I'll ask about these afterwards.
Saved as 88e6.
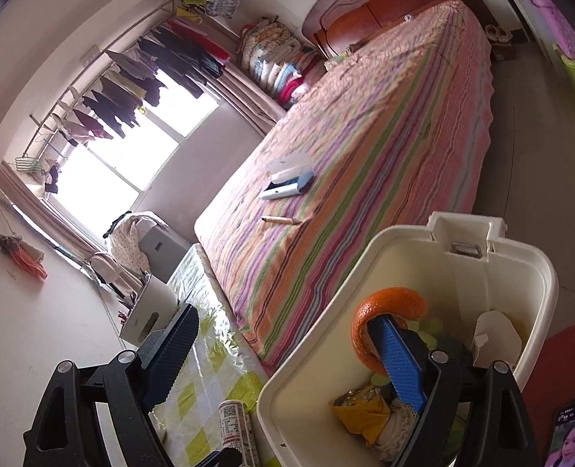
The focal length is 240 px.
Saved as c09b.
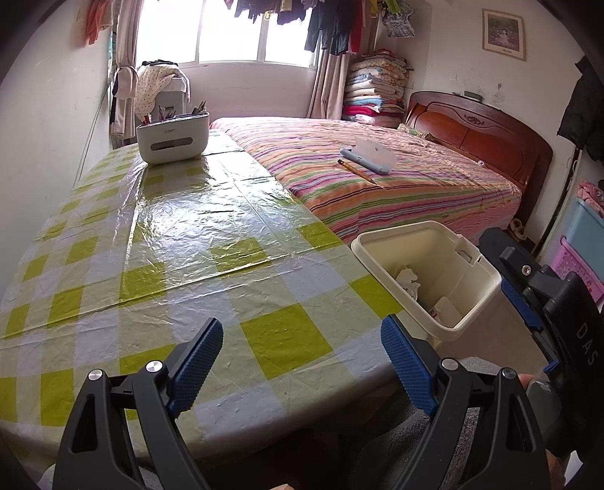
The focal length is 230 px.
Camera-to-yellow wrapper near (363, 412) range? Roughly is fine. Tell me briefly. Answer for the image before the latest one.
Looks like 19 centimetres.

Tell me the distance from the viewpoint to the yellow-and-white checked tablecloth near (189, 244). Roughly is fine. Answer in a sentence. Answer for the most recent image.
The yellow-and-white checked tablecloth near (189, 244) sits about 25 centimetres away.

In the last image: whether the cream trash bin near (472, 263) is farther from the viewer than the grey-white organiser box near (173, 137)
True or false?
false

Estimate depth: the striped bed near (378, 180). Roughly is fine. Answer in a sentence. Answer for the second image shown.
The depth is 49 centimetres.

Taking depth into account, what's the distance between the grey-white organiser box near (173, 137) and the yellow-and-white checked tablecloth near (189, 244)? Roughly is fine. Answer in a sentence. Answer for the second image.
It's about 39 centimetres.

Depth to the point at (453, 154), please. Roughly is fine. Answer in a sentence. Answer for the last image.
The camera is 142 centimetres from the point at (453, 154).

